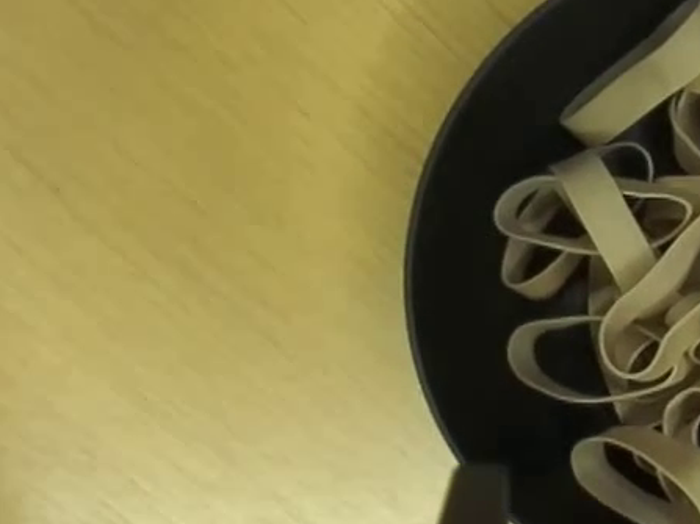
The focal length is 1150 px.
How far into the scene is pixel (371, 43), counting from the camera?
33.2 cm
How far into the scene is pixel (581, 21), counting from the camera?
28.4 cm
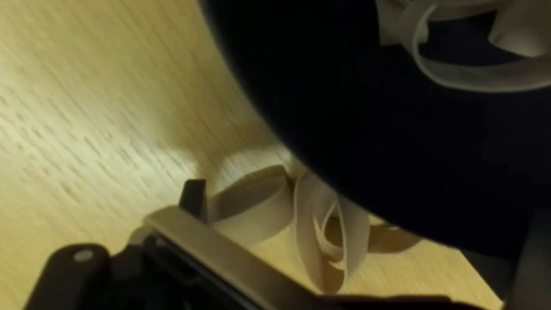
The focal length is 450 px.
How far into the scene is pixel (260, 227), counting from the camera?
16.0 cm
How far into the scene is pixel (82, 17), counting from the camera?
14.3 cm
